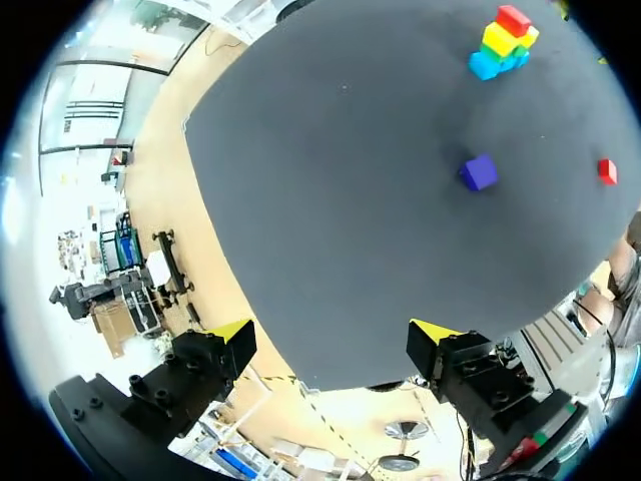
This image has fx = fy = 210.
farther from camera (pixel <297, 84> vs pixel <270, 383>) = Pixel <270, 383>
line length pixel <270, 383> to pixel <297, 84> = 209 cm
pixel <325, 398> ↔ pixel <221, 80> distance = 194 cm
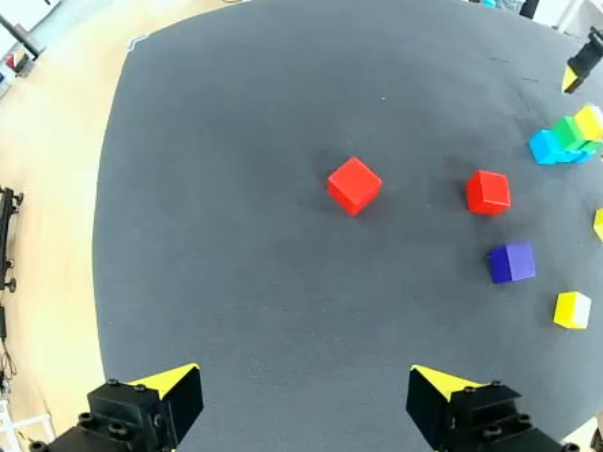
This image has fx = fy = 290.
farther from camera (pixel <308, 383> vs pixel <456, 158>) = Pixel <456, 158>
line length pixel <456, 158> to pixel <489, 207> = 6 cm
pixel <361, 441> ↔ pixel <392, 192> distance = 22 cm
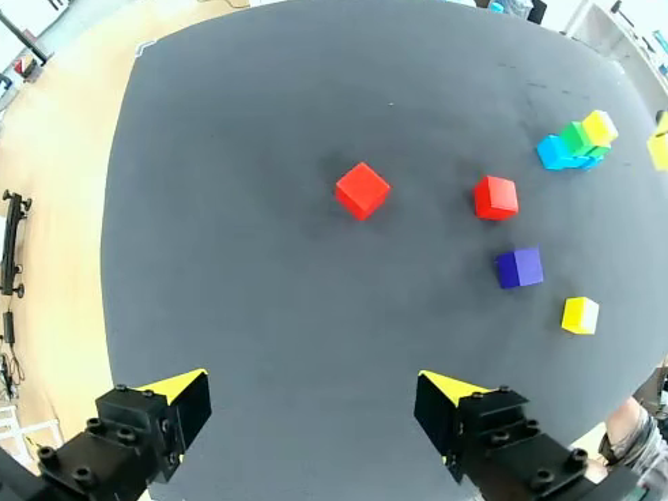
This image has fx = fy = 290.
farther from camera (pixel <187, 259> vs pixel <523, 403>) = Pixel <187, 259>
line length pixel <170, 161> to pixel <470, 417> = 31 cm
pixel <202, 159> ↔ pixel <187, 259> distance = 10 cm
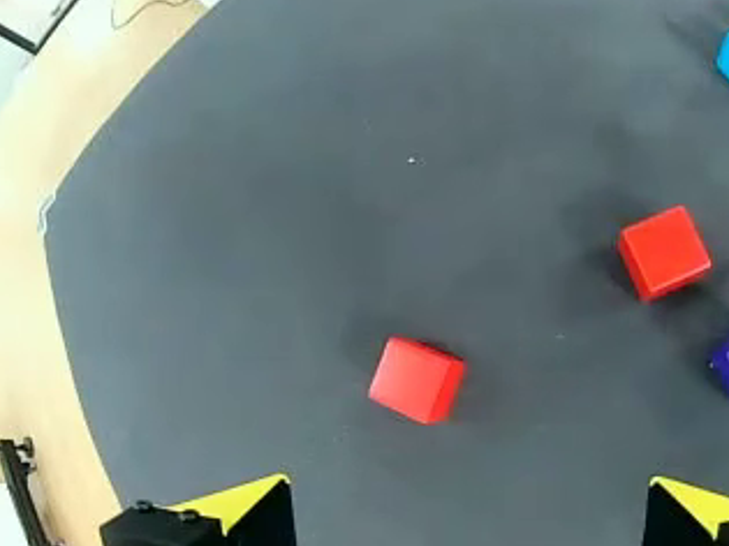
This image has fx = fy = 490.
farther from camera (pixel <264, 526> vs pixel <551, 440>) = Pixel <551, 440>
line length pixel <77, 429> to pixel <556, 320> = 187 cm
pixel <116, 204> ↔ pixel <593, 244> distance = 36 cm
